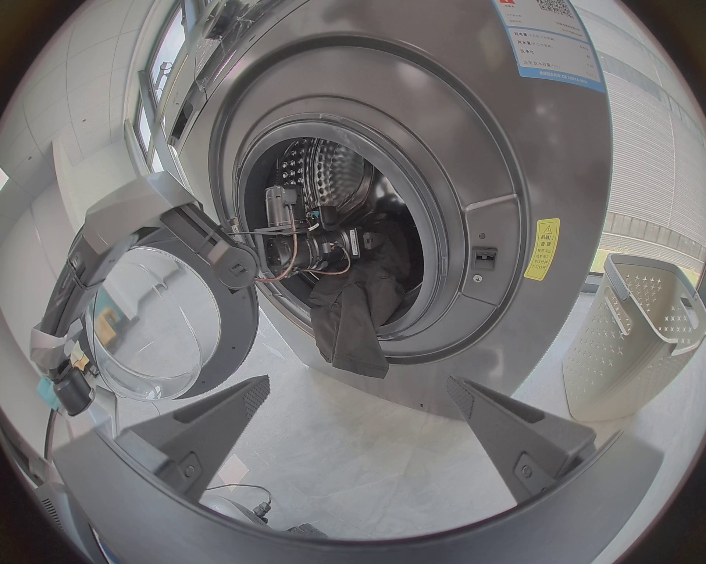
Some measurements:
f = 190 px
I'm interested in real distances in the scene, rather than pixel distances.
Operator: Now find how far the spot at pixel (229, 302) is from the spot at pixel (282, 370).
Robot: 0.436 metres
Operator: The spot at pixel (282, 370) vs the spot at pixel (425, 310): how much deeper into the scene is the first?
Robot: 0.440 metres
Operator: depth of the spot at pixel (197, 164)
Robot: 0.240 metres
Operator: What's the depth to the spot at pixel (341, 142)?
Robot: 0.138 metres
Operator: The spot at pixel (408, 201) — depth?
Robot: 0.148 metres
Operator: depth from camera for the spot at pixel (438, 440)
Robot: 0.356 metres
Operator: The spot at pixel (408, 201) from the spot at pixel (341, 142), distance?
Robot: 0.076 metres
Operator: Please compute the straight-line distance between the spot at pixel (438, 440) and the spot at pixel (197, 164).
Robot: 0.766 metres
